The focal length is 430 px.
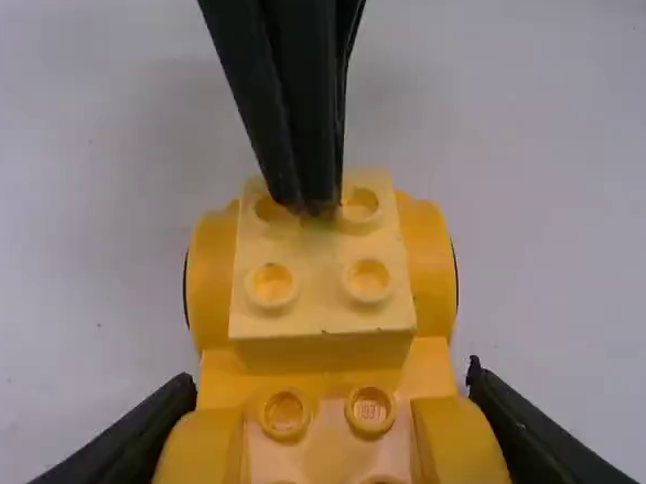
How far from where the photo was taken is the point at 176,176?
14.6 cm

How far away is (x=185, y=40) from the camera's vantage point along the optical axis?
0.192 metres

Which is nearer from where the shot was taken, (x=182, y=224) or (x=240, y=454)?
(x=240, y=454)

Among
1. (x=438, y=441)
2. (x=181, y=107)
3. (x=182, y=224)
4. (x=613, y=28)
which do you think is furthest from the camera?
(x=613, y=28)

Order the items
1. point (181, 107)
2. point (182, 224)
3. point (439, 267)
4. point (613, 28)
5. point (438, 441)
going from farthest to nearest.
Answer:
point (613, 28)
point (181, 107)
point (182, 224)
point (439, 267)
point (438, 441)

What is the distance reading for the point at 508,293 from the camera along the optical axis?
4.68 inches

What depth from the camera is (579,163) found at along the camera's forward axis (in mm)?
146

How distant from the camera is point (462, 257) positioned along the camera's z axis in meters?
0.126

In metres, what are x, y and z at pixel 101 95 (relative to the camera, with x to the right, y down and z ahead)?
(-0.088, -0.058, 0.172)

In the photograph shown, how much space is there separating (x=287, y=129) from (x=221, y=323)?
4.2cm

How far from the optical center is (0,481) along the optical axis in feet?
0.318

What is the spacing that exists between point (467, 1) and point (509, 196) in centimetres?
12.3

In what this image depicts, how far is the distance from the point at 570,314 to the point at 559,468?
0.231 feet

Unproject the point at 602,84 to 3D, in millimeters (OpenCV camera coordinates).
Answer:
(113, -64, 169)

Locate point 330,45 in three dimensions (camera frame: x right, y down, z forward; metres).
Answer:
(0.001, -0.029, 0.063)

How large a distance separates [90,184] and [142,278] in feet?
0.147

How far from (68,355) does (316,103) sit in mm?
94

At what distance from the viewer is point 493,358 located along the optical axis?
10.9cm

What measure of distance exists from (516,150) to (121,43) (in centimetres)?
17.3

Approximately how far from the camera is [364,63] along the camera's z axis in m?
0.180

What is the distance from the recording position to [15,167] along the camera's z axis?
0.150 m

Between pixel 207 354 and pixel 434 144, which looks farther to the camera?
pixel 434 144
